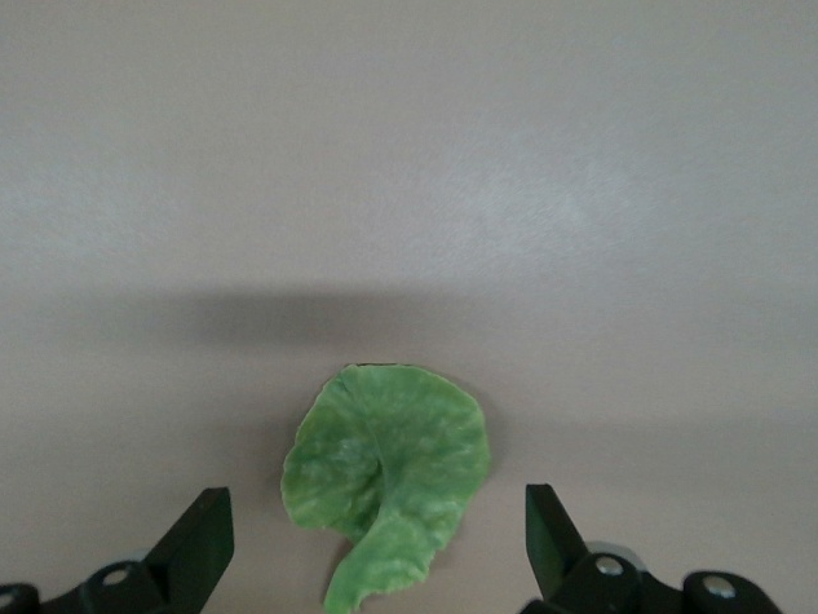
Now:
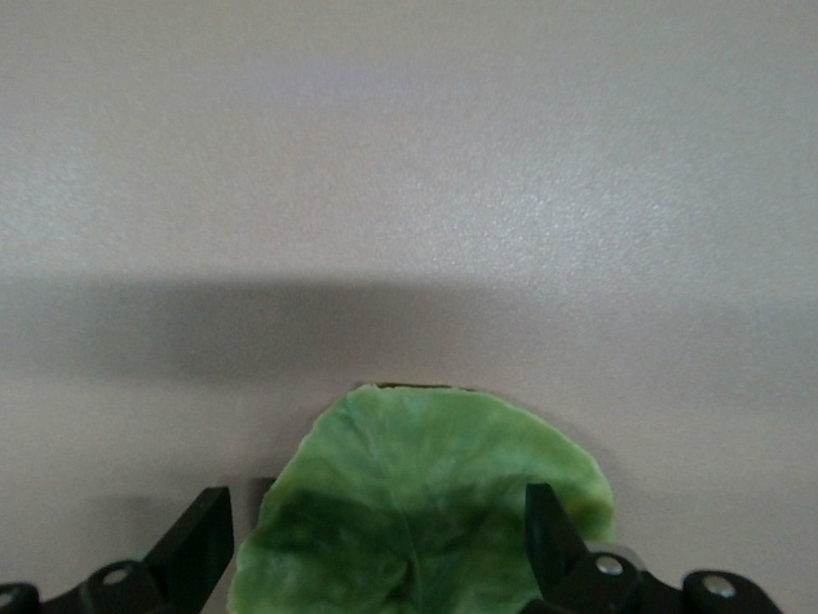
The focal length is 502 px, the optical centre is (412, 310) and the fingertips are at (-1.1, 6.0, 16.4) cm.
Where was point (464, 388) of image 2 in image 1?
[404, 364]
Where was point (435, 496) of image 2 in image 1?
[391, 424]
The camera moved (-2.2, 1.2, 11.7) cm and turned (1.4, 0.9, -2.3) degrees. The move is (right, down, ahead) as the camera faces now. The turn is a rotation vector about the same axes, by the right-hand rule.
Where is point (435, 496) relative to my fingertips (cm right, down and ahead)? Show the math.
Same point in image 1: (391, 424)
Lens distortion: small
Corrected for the turn = (391, 424) rotated by (-1.4, -0.9, 2.3) degrees = (378, 436)
Disparity in y = 436 - 496 = -60 px
Pixels from centre = 436 - 310 = 126 px
Depth = (focal length · move down - pixels from centre · move ahead) / disparity = (502 · 1.2 - 126 · 11.7) / (-60) = (602.4 - 1474.2) / (-60) = -871.8 / (-60) = 14.5 cm
Right of the camera = (x - centre x) · depth / focal length = (435 - 412) · 14.5 / 502 = 0.7 cm
Down from the camera = (y - centre y) · depth / focal length = (496 - 310) · 14.5 / 502 = 5.4 cm
From the fingertips = (right, down, depth) - fingertips = (0.7, 5.4, 14.5) - (-1.1, 6.0, 16.4) = (1.8, -0.6, -1.9) cm
Between the fingers? yes
